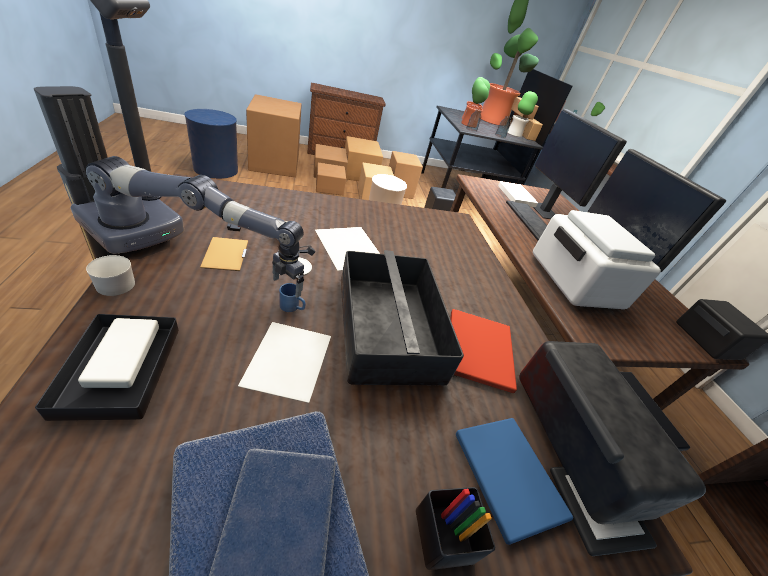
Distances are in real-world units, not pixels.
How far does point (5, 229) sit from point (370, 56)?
3804 mm

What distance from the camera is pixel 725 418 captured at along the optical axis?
245.1cm

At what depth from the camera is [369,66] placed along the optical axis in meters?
4.205

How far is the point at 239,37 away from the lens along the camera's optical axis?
3.860m

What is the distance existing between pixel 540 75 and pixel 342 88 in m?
2.312

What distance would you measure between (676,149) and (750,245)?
103.9 centimetres

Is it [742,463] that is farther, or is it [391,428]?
[742,463]

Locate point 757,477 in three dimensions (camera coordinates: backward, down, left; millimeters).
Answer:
(-2009, 1092, -2153)

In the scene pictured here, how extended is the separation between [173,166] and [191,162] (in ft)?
0.647

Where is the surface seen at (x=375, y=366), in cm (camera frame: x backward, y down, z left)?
(-108.8, 24.5, 2.7)

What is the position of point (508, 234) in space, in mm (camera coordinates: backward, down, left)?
(-2283, -350, -815)

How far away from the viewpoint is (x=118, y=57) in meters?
1.155

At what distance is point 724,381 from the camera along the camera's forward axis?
8.276 feet

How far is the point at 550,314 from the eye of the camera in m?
1.752

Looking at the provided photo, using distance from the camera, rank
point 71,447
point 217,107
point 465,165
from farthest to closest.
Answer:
point 217,107 → point 465,165 → point 71,447

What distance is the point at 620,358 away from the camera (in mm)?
1569

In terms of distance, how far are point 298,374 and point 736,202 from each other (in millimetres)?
3292

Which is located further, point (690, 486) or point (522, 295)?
point (522, 295)

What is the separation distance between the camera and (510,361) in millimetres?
1339

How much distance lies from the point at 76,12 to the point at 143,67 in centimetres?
64.3

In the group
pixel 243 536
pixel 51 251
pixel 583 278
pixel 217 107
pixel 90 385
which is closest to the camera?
pixel 243 536

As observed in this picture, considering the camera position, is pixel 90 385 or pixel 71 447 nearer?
pixel 71 447

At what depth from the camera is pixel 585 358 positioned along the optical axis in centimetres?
115.2
